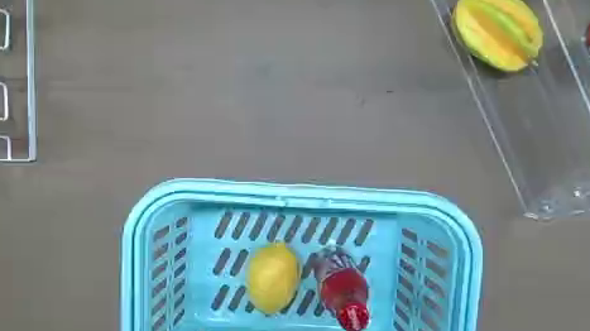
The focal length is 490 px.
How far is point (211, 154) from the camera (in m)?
0.61
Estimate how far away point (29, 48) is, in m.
0.60
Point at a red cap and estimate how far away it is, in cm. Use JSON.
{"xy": [354, 317], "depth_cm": 43.1}
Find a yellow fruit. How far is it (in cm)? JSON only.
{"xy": [495, 23], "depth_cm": 51.9}
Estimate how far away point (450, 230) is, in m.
0.44
